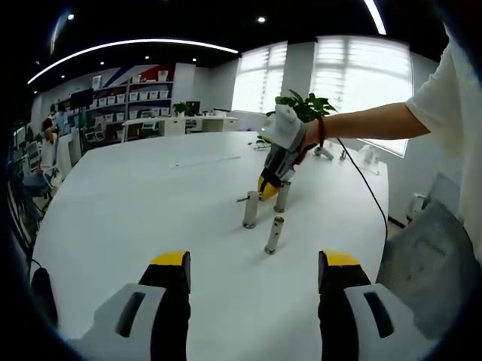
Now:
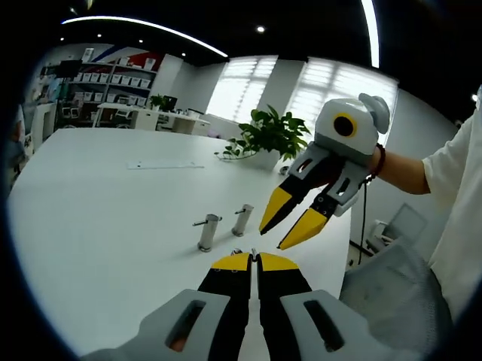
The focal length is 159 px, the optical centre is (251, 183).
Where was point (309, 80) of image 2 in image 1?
[324, 59]
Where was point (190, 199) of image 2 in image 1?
[231, 186]
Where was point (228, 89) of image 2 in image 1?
[248, 82]
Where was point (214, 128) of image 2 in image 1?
[243, 123]
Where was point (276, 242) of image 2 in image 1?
[317, 215]
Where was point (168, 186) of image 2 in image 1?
[208, 178]
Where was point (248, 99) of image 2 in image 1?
[270, 89]
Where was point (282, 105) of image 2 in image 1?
[304, 88]
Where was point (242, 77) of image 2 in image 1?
[258, 69]
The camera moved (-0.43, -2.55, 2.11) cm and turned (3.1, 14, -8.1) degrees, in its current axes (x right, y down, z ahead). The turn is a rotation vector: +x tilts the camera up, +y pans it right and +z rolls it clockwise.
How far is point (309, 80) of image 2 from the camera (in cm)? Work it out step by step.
Same point in image 1: (324, 59)
Lens distortion: too large to triangulate
Depth by eye ≈ 226.8 cm
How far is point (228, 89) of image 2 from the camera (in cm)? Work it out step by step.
Same point in image 1: (248, 82)
Lens distortion: too large to triangulate
Depth by eye ≈ 357.8 cm
